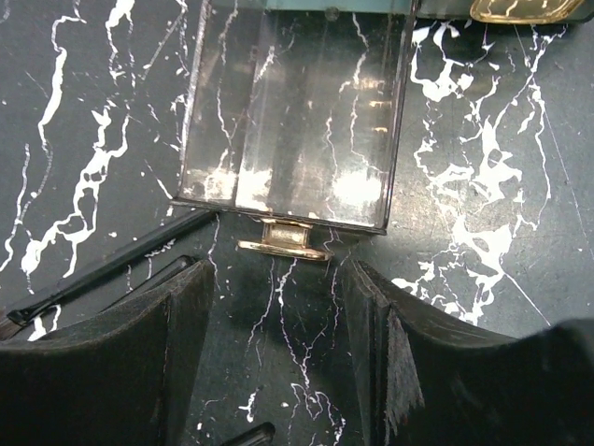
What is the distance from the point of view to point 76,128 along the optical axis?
0.727ft

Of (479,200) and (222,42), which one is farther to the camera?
(222,42)

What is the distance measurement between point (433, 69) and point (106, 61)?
0.617ft

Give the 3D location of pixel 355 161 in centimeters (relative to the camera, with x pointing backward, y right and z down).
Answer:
(-19.1, 3.0, -3.2)

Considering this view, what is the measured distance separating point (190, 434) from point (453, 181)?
0.194m

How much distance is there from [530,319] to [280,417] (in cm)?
13.5

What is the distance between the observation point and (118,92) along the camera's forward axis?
8.57 inches

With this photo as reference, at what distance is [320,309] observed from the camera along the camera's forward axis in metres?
0.191

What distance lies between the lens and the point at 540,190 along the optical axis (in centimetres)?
17.5

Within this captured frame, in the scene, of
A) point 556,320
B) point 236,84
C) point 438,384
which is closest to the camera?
point 438,384

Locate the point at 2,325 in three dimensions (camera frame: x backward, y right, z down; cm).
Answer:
(-22.0, -17.8, 6.2)

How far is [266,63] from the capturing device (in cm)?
20.2

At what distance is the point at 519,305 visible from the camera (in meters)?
0.174

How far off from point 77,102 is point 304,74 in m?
0.140

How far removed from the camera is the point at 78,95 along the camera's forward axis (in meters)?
0.222

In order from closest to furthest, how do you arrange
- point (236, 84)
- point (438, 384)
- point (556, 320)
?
point (438, 384)
point (556, 320)
point (236, 84)

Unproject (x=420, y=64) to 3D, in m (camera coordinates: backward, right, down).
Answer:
(-0.188, 0.064, -0.081)

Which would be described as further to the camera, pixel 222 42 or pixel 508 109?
pixel 222 42

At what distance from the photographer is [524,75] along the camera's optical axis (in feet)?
0.587

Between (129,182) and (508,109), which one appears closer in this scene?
(508,109)

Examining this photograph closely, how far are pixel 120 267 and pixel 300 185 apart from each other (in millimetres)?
114

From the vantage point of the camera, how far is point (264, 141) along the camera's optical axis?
20.1 cm

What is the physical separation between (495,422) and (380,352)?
4.9 centimetres
